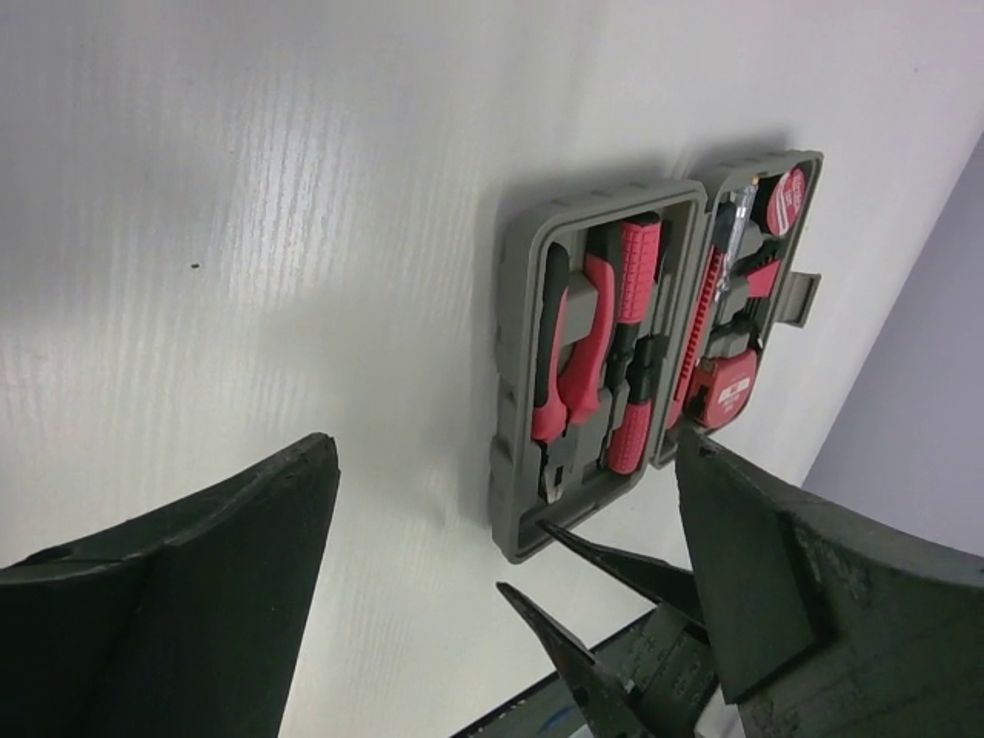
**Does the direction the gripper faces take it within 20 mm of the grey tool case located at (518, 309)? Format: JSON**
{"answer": false}

